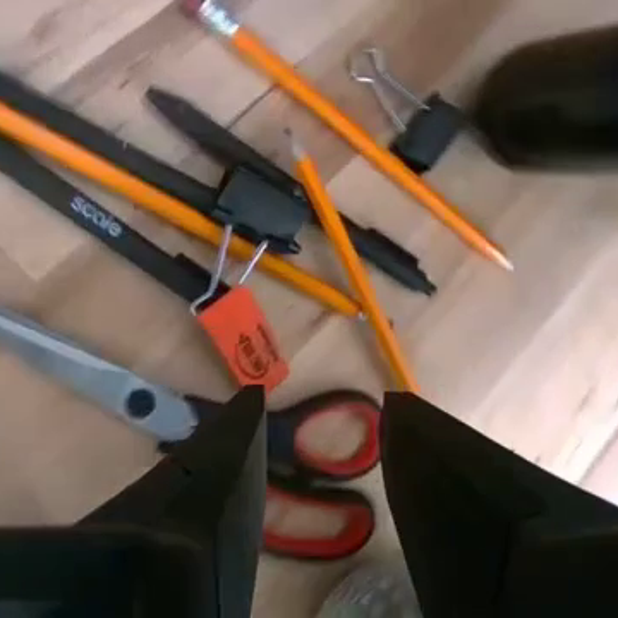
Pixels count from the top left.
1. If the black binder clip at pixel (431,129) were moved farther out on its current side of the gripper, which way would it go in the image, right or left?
right
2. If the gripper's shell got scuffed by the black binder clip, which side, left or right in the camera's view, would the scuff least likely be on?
left
